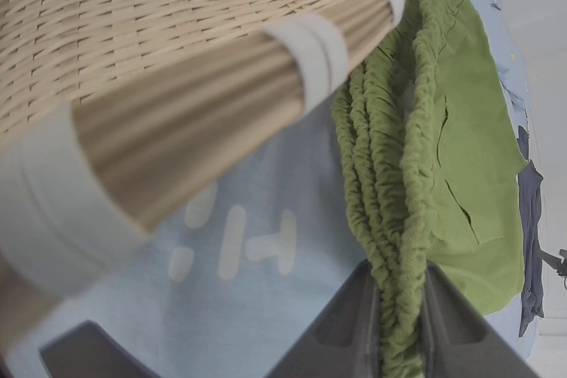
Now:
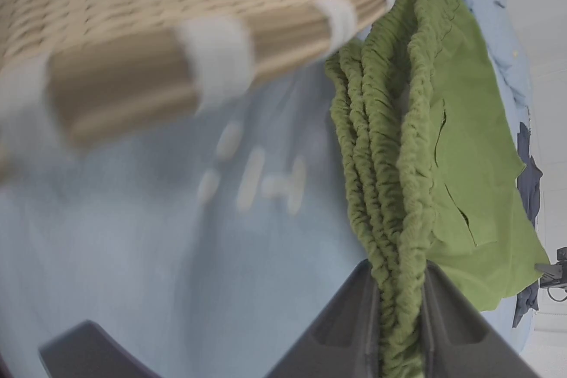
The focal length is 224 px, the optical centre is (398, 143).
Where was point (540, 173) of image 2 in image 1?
[540, 178]
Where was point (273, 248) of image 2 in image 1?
[267, 317]
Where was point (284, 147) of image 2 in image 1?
[268, 199]
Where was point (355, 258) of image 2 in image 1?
hidden
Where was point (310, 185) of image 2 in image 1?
[303, 240]
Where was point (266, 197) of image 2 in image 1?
[252, 263]
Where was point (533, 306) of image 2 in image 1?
[539, 313]
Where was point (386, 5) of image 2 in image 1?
[397, 25]
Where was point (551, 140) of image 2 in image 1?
[550, 142]
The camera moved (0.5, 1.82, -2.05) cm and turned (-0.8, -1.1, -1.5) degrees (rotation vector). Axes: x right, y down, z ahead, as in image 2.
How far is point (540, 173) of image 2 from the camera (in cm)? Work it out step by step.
In image 1: (540, 178)
Lens distortion: too large to triangulate
Estimated depth ≈ 72.9 cm
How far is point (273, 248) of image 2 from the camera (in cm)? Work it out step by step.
In image 1: (267, 317)
Lens distortion: too large to triangulate
Estimated depth ≈ 8.9 cm
